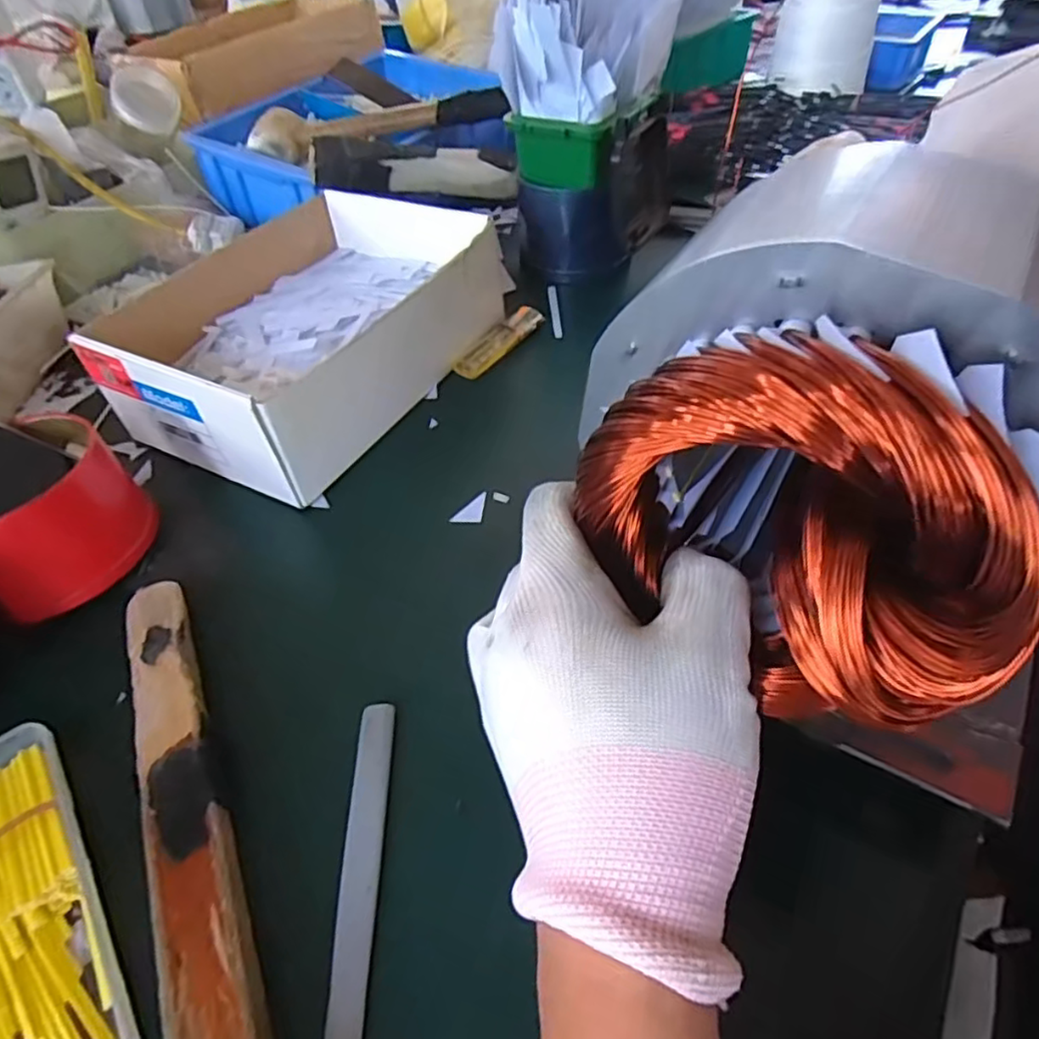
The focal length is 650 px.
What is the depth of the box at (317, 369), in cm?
45.5
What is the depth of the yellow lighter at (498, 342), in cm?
48.5
